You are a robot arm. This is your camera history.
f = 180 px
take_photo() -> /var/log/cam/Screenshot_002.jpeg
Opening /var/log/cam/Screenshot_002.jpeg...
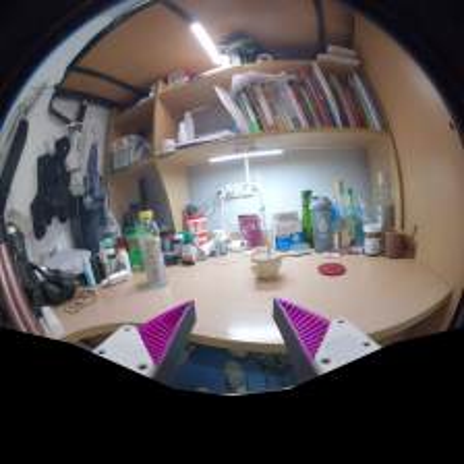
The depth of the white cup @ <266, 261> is 48.8 centimetres.
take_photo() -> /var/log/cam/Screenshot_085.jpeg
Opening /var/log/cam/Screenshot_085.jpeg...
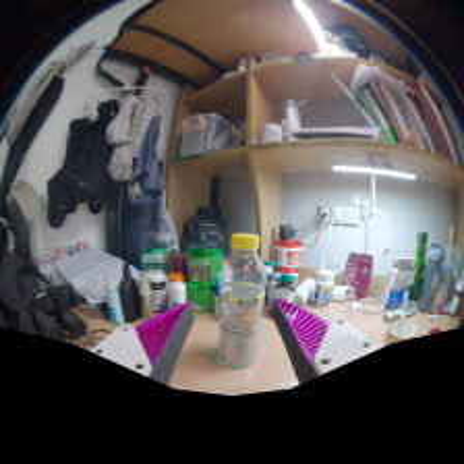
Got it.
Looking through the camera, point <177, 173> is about 73.4 centimetres away.
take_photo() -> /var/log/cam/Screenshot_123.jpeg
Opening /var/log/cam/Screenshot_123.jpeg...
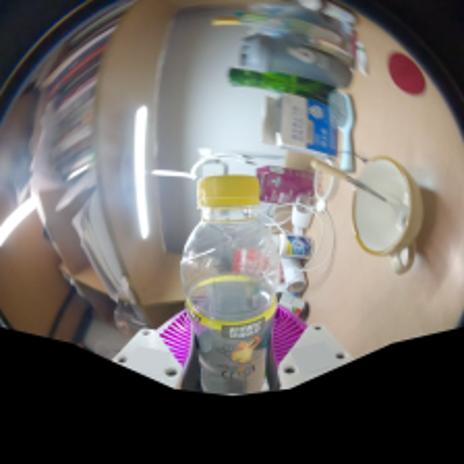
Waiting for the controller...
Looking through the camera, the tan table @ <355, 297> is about 22.1 centimetres away.
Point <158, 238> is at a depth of 61.1 centimetres.
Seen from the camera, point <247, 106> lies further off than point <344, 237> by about 21.5 centimetres.
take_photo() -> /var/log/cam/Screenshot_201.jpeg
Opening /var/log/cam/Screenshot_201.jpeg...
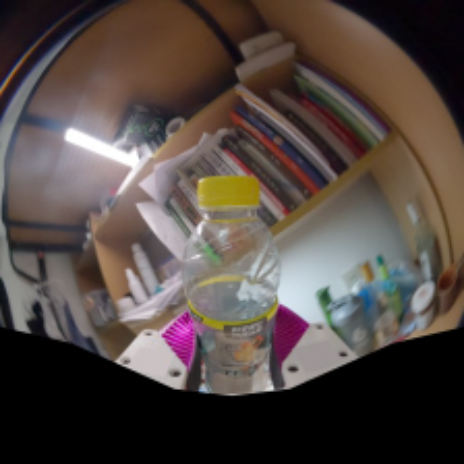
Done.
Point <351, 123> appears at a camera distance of 32.8 centimetres.
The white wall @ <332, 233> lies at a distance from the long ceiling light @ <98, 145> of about 89.8 centimetres.
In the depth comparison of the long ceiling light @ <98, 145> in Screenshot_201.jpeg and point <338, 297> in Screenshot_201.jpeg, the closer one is the long ceiling light @ <98, 145> in Screenshot_201.jpeg.
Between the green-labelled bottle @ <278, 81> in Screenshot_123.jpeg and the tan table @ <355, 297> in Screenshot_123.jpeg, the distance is 44.7 centimetres.
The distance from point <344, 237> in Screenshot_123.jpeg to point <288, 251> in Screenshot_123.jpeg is 15.9 centimetres.
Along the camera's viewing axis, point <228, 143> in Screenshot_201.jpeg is 43.0 centimetres out.
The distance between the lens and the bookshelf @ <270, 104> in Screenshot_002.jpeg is 57.2 centimetres.
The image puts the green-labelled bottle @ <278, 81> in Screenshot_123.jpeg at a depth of 28.4 centimetres.
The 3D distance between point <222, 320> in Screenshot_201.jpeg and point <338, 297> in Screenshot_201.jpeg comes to 72.9 centimetres.
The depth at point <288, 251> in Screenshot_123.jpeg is 42.3 centimetres.
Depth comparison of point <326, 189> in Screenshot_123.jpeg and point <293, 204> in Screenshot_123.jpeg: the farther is point <293, 204> in Screenshot_123.jpeg.
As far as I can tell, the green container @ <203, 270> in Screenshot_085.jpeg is 44.1 centimetres from the camera.
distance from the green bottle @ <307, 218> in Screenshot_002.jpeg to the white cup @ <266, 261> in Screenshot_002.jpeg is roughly 37.5 centimetres
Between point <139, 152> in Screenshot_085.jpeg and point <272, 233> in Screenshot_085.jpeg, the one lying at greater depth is point <272, 233> in Screenshot_085.jpeg.
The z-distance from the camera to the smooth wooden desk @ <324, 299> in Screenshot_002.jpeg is 35.0 centimetres.
